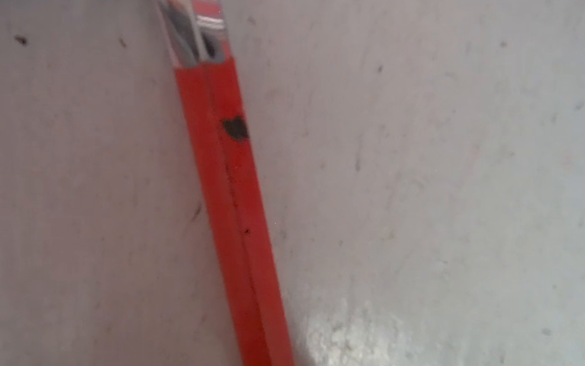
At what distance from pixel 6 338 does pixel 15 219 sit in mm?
23

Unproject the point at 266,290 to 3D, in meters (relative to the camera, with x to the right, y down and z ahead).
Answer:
(-0.005, 0.020, 0.084)

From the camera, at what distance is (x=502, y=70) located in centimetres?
9.1

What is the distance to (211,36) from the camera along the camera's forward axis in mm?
74

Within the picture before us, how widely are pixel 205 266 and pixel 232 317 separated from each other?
0.037 ft

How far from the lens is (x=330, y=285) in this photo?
9.3 centimetres

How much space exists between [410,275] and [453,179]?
0.071 feet

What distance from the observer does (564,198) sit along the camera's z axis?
100mm

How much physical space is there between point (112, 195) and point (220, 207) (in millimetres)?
21

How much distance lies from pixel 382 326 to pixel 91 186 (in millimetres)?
68

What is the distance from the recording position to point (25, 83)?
0.072 meters

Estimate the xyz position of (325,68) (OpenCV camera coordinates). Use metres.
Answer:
(0.006, -0.020, 0.084)

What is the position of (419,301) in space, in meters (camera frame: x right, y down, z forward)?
(0.028, 0.025, 0.098)

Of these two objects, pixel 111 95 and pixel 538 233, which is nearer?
pixel 111 95

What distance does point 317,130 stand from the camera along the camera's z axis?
8.6cm

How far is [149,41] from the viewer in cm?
7.6

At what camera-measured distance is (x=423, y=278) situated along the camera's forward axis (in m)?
0.097

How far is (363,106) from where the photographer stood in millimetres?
87

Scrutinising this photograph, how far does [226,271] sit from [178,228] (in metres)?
0.012
